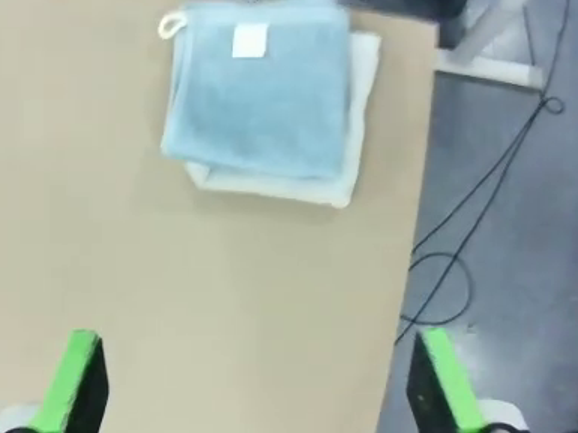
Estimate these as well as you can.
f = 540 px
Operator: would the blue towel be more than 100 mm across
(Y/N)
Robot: Y
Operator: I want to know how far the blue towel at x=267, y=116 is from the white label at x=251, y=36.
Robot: Approximately 87 mm.
